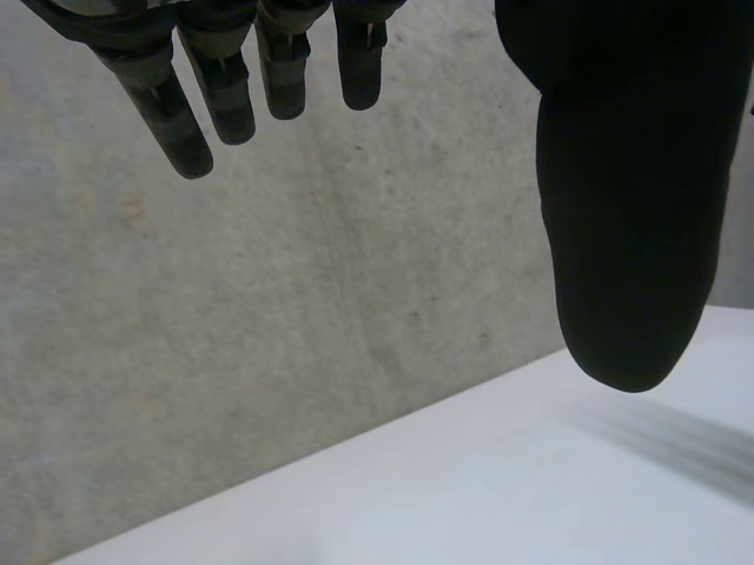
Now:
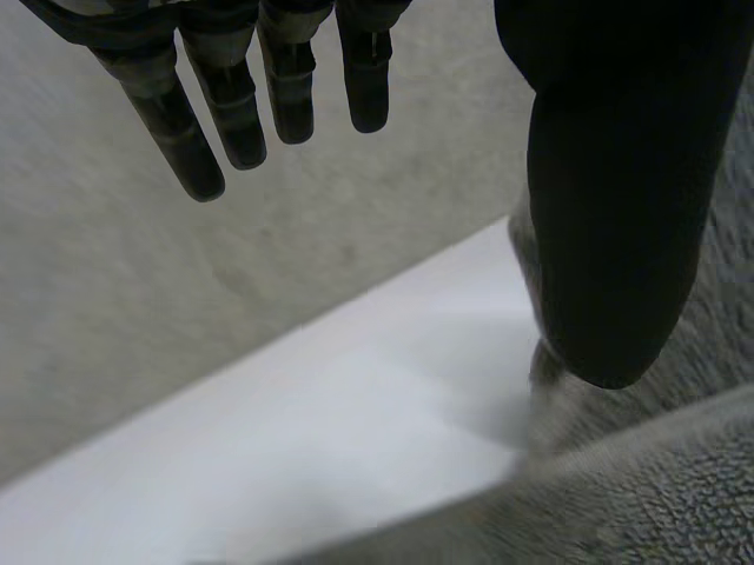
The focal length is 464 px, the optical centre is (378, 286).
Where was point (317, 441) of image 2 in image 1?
[464, 539]
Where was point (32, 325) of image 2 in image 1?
[226, 378]
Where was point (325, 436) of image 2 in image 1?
[471, 534]
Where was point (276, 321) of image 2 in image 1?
[413, 395]
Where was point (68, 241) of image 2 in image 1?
[262, 313]
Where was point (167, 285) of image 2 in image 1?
[329, 355]
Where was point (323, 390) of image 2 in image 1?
[464, 482]
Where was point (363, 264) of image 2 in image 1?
[498, 349]
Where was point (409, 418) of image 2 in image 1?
[553, 537]
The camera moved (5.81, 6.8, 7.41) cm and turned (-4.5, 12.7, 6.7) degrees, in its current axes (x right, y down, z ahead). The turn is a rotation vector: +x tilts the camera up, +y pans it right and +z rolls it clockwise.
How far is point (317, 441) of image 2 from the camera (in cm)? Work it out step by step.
Same point in image 1: (464, 539)
Lens distortion: small
With the camera's turn undone = (464, 539) rotated by (4.5, -12.7, -6.7) degrees = (384, 484)
Shift in x = 384 - 317 = 67 px
Pixels from centre = 384 - 378 = 6 px
Depth = (focal length * move right - pixels from centre * move ahead) / shift = (464 * 5.81 - 6 * 7.41) / 67 = (2695.84 - 44.46) / 67 = 2651.38 / 67 = 39.6 cm
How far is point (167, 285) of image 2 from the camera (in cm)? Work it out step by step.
Same point in image 1: (329, 355)
Lens distortion: small
With the camera's turn undone = (329, 355) rotated by (4.5, -12.7, -6.7) degrees = (229, 332)
Shift in x = 229 - 167 = 62 px
Pixels from centre = 229 - 378 = -149 px
Depth = (focal length * move right - pixels from centre * move ahead) / shift = (464 * 5.81 - (-149) * 7.41) / 62 = (2695.84 - (-1104.09)) / 62 = 3799.93 / 62 = 61.3 cm
